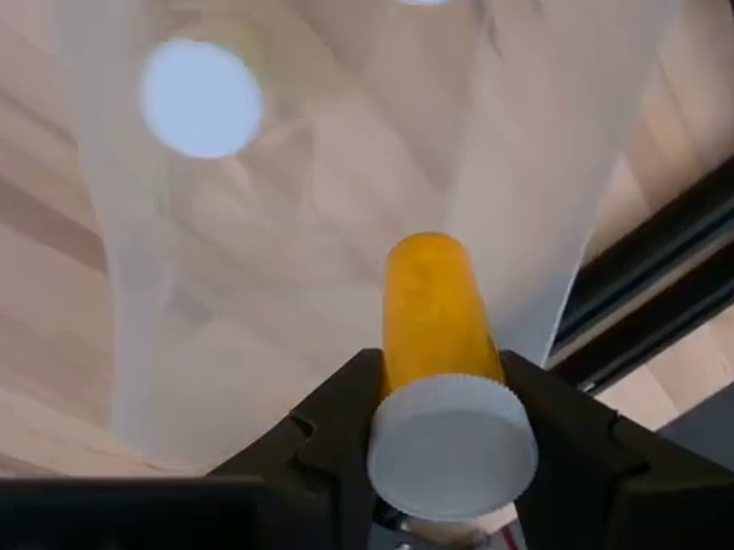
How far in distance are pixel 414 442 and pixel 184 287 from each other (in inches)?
7.06

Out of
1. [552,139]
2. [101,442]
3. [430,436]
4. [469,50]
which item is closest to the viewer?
[430,436]

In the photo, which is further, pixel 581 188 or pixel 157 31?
pixel 581 188

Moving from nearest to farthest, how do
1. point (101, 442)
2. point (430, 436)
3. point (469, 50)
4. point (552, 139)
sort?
point (430, 436) < point (469, 50) < point (552, 139) < point (101, 442)

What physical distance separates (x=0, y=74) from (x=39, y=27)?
0.02 metres

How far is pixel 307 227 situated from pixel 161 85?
10.5cm

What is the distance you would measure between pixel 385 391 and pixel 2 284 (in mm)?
196

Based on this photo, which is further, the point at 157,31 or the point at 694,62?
the point at 694,62

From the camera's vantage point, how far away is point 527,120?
0.21 metres

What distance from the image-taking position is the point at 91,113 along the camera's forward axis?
18.3 cm

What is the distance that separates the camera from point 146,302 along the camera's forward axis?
230mm

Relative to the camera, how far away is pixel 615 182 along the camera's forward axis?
0.782 ft

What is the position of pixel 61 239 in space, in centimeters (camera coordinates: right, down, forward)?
(-11.9, -1.4, 20.7)

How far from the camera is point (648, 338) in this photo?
0.28 meters

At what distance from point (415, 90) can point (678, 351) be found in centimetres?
24.6

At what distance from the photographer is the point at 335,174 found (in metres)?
0.21

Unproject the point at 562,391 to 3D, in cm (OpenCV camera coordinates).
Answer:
(3.2, 1.9, 8.1)

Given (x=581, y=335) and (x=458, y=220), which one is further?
(x=581, y=335)

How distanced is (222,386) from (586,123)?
0.699ft

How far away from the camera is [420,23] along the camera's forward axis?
0.607 feet

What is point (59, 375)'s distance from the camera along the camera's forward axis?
0.797 ft

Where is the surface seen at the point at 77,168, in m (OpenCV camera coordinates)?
(-0.105, -0.039, 0.193)

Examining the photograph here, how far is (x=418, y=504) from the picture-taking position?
0.08m
